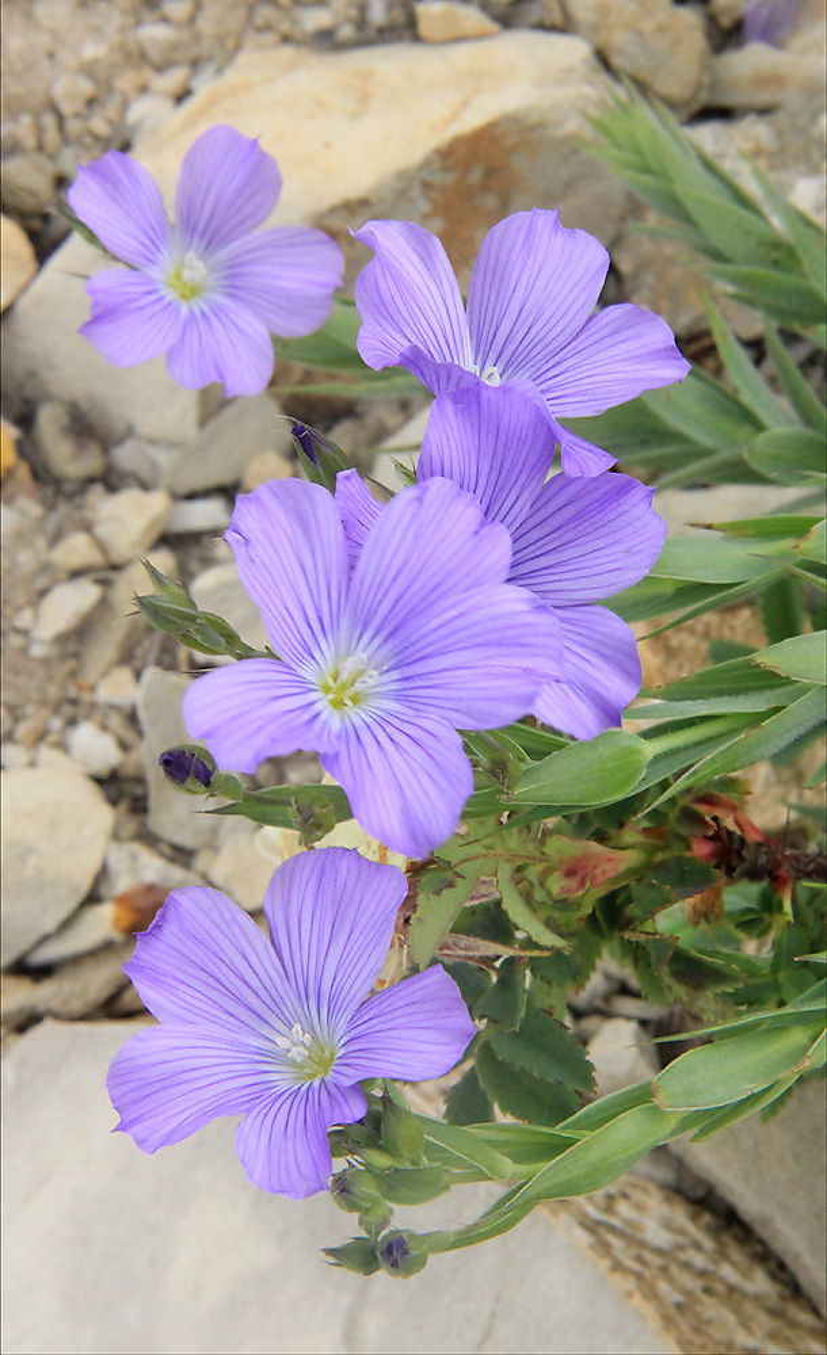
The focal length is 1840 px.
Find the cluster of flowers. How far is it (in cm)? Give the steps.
Position in the image: (370, 615)
Opposite edges: (297, 1193), (419, 233)
Apparent size = √((419 − 297)² + (1193 − 233)²) = 968 px
Physical size ≈ 9.4 cm
Distance = focal length × physical size / apparent size = 1840 × 9.4 / 968 = 17.9 cm
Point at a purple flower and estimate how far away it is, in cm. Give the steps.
Position in the image: (377, 652)
Opposite edges: (326, 489), (415, 855)
Apparent size = √((415 − 326)² + (855 − 489)²) = 377 px
Physical size ≈ 3.4 cm
Distance = focal length × physical size / apparent size = 1840 × 3.4 / 377 = 16.6 cm
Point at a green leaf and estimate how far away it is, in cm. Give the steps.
Position in the image: (734, 1067)
Opposite edges: (655, 1098), (822, 1026)
Apparent size = √((822 − 655)² + (1098 − 1026)²) = 182 px
Physical size ≈ 2.0 cm
Distance = focal length × physical size / apparent size = 1840 × 2.0 / 182 = 20.2 cm
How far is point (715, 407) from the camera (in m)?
0.309
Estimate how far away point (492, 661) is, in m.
0.163
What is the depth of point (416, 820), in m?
0.159
